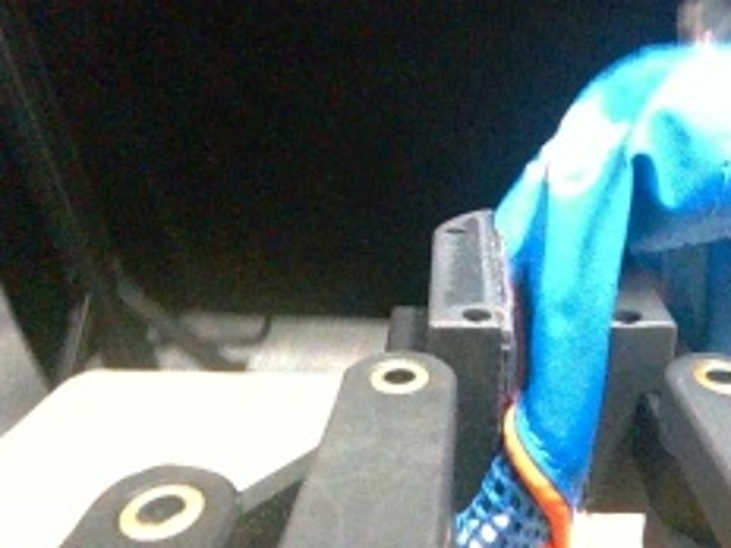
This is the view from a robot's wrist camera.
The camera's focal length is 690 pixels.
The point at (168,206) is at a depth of 155.0 cm.
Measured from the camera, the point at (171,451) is 53.8 cm away.
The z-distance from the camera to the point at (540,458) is 7.8 cm.
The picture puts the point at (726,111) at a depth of 7.8 cm.
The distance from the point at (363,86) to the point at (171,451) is 82.2 cm.
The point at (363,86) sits 120.3 cm from the camera.
